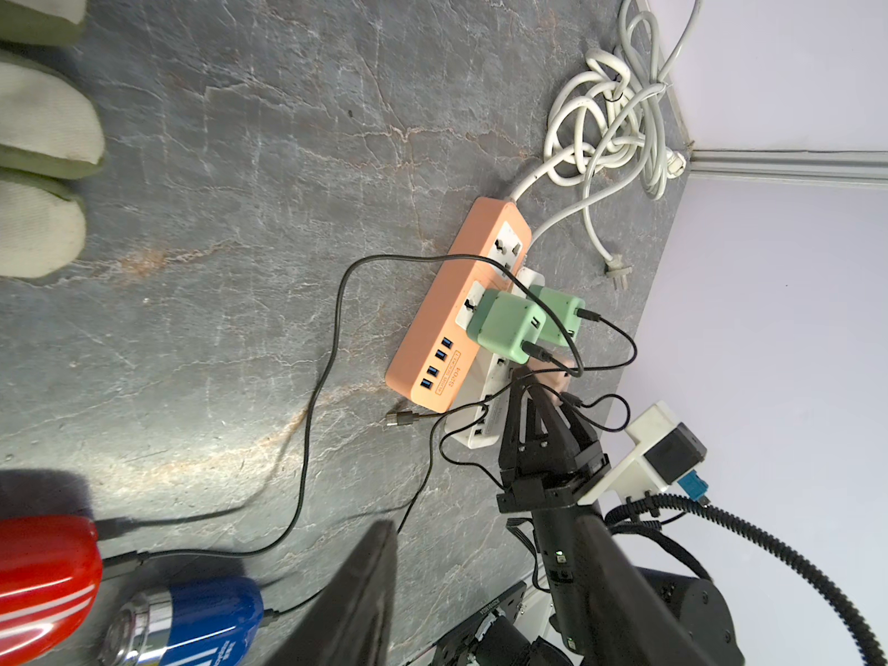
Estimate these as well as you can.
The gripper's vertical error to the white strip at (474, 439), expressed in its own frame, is 5.6 inches down.
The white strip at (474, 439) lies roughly 9.4 inches from the fingertips.
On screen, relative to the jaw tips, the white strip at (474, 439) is higher.
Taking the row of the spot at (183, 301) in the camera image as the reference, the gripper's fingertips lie below it.
